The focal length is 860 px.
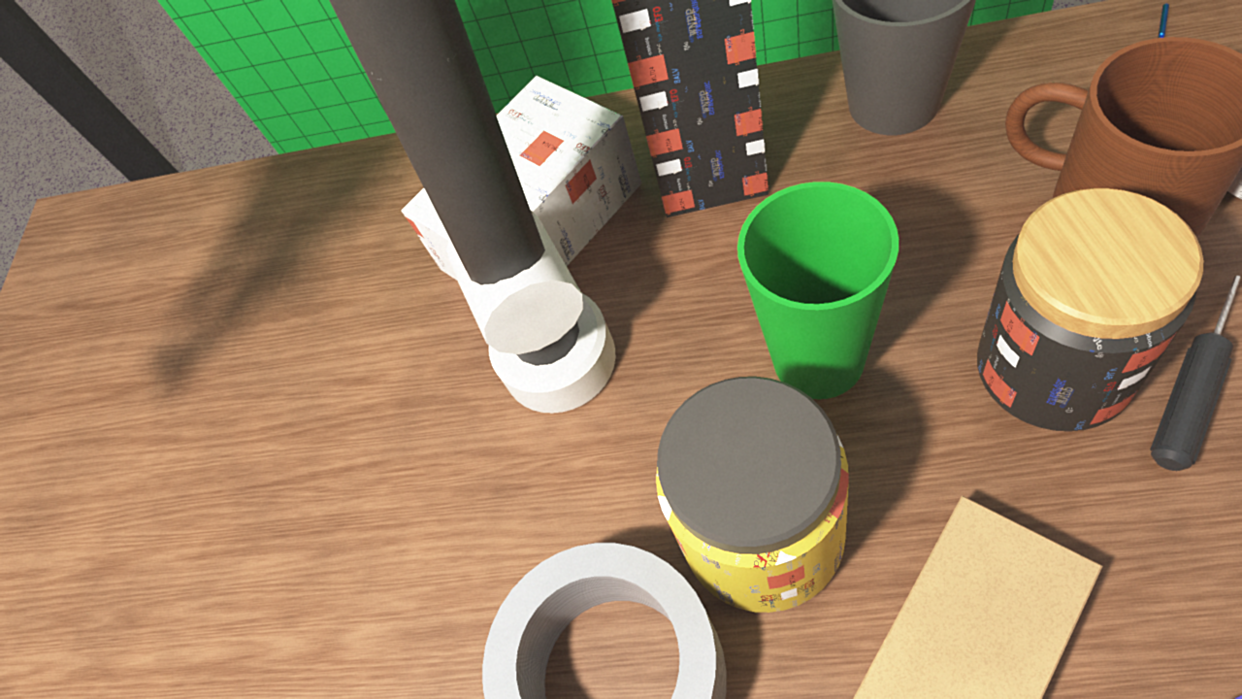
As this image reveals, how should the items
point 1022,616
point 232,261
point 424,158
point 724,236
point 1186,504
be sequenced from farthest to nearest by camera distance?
point 232,261
point 724,236
point 1186,504
point 1022,616
point 424,158

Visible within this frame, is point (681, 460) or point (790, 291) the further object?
point (790, 291)

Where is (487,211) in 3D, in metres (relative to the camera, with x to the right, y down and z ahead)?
(-0.058, -0.060, 0.377)

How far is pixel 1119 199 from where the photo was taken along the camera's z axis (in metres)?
0.384

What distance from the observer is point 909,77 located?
1.677ft

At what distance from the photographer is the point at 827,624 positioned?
423mm

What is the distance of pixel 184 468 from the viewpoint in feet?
1.797

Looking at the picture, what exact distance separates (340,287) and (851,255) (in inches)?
13.67

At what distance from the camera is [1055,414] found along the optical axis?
1.400 ft

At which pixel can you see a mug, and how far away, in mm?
(1154, 112), 486 mm

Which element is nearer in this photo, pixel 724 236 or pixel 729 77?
pixel 729 77

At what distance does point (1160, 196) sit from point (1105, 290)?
0.114 metres

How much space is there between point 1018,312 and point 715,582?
0.605 feet

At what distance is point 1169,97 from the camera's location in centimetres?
47.5

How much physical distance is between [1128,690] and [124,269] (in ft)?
2.256

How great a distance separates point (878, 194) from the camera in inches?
21.36

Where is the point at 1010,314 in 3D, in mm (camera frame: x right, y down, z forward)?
(178, -16, 396)

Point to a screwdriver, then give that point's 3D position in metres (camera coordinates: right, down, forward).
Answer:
(1194, 396), at (0.281, 0.023, 0.423)

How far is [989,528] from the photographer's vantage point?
16.07 inches
